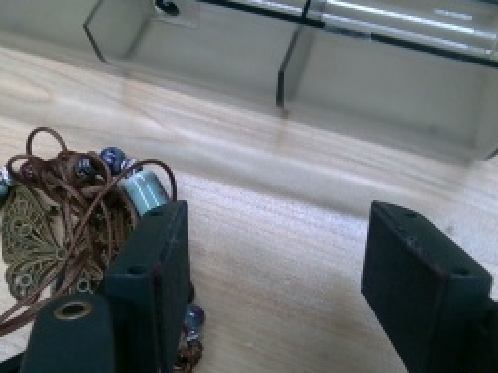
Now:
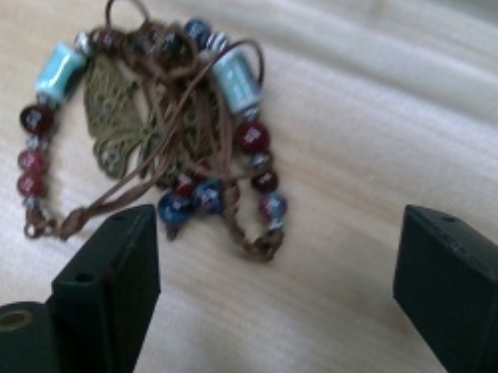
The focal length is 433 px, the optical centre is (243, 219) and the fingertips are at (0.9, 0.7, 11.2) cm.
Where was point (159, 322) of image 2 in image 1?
out of view
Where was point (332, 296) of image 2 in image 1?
out of view
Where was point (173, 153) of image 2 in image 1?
[85, 267]
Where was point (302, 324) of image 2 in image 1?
out of view
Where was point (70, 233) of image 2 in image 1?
out of view
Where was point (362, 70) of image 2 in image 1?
[268, 186]
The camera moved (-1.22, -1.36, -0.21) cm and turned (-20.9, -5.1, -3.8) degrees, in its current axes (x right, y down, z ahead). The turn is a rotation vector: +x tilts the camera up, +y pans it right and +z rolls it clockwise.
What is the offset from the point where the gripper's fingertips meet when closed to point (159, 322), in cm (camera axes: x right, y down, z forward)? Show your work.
Match in image 1: out of view, so can't triangulate
Estimated depth ≈ 12.8 cm
Right of the camera = (x - centre x) * depth / focal length = (159 - 243) * 12.8 / 433 = -2.5 cm
Down from the camera = (y - centre y) * depth / focal length = (322 - 219) * 12.8 / 433 = 3.0 cm
From the fingertips = (right, down, depth) - fingertips = (-2.5, 3.0, 12.8) - (0.9, 0.7, 11.2) = (-3.4, 2.3, 1.6) cm
If I closed now, would that point be between the fingertips? no
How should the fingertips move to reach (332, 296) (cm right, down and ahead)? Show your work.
Match in image 1: out of view, so can't triangulate
Estimated depth ≈ 12.2 cm
Right of the camera = (x - centre x) * depth / focal length = (332 - 243) * 12.2 / 433 = 2.5 cm
Down from the camera = (y - centre y) * depth / focal length = (296 - 219) * 12.2 / 433 = 2.2 cm
From the fingertips = (right, down, depth) - fingertips = (2.5, 2.2, 12.2) - (0.9, 0.7, 11.2) = (1.6, 1.5, 1.0) cm
If I closed now, would that point be between the fingertips? maybe
